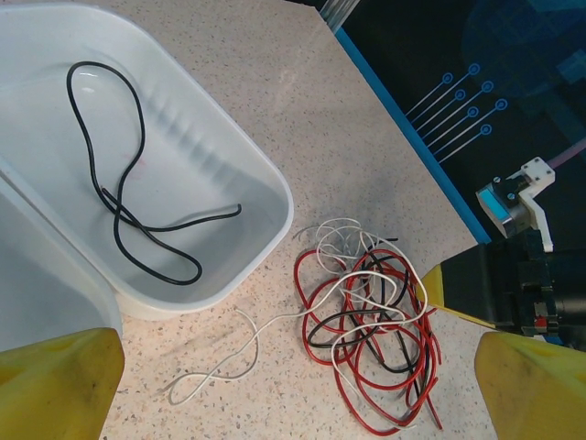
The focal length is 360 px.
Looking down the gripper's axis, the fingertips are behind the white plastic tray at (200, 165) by 25.1 cm.
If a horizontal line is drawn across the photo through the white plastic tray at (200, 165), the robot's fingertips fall below it.
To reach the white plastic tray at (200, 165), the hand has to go left.
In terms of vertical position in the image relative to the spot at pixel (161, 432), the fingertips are further up.
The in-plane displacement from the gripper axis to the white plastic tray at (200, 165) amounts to 9.3 cm left and 3.4 cm down.
